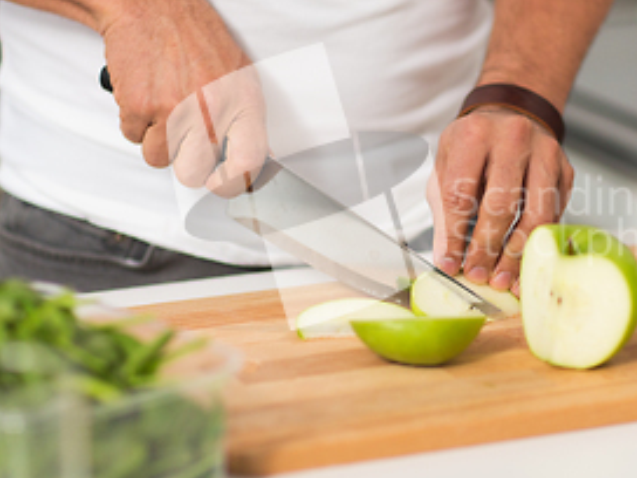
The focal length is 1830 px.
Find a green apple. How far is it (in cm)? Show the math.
Position in the image: (579, 296)
Opposite edges: (574, 226), (584, 369)
Size in pixels = √((584 - 574)² + (369 - 226)²) = 143 px
Actual size ≈ 8.0 cm
Depth = focal length · actual size / size in pixels = 1830 · 8.0 / 143 = 102.4 cm
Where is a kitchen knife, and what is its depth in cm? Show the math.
Position in the image: (329, 235)
Opposite edges: (99, 80), (502, 315)
Size in pixels = √((502 - 99)² + (315 - 80)²) = 467 px
Actual size ≈ 29.1 cm
Depth = focal length · actual size / size in pixels = 1830 · 29.1 / 467 = 114.0 cm
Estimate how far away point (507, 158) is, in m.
1.149
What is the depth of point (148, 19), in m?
1.121
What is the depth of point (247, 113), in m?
1.110
